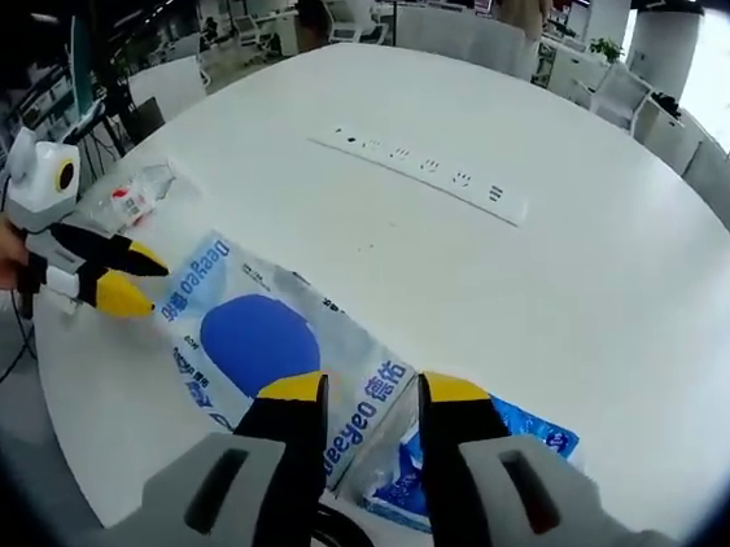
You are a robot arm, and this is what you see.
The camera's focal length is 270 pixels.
Q: Is the camera more than 300 mm away from the surface at <279, 314>? True or false?
A: False.
Q: Could you estimate how far the surface at <569, 279> is from the camera in millimeters?
A: Maybe 217 mm.
Q: How far is the surface at <402, 318> from me, looking through this camera in millimeters?
A: Somewhere near 210 mm.
Q: Which of the two, the surface at <374, 294> or the surface at <164, 239>, is further from the camera?
A: The surface at <164, 239> is the more distant one.
Q: Work out how far the surface at <560, 274> is from the camera's viewpoint. In millimeters, please.
A: I'd estimate 220 mm.
